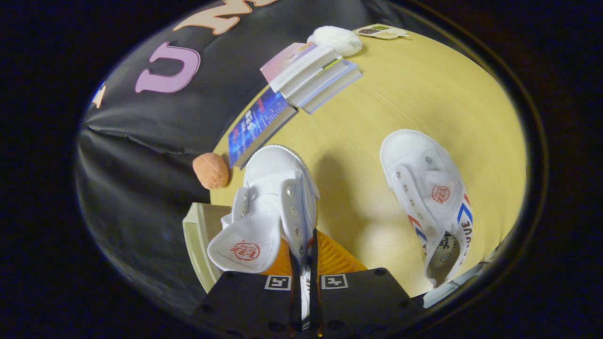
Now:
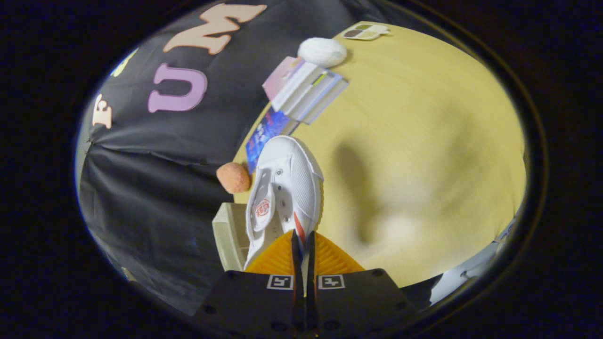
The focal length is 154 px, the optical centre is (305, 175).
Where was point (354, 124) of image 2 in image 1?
[367, 117]
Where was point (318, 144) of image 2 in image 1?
[319, 137]
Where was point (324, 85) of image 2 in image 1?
[336, 71]
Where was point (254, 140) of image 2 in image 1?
[239, 129]
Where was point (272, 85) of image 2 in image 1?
[273, 68]
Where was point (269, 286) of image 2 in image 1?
on the gripper
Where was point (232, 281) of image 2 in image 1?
on the gripper
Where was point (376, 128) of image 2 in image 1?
[395, 124]
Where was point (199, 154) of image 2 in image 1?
[177, 141]
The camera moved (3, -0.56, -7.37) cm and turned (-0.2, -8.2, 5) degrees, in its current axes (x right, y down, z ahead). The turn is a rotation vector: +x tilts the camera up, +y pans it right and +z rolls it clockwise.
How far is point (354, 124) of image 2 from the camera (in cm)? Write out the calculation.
Match in image 1: (367, 117)
Lens distortion: too large to triangulate
Estimated depth ≈ 29.3 cm
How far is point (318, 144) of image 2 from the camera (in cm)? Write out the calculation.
Match in image 1: (319, 137)
Lens distortion: too large to triangulate
Estimated depth ≈ 36.0 cm
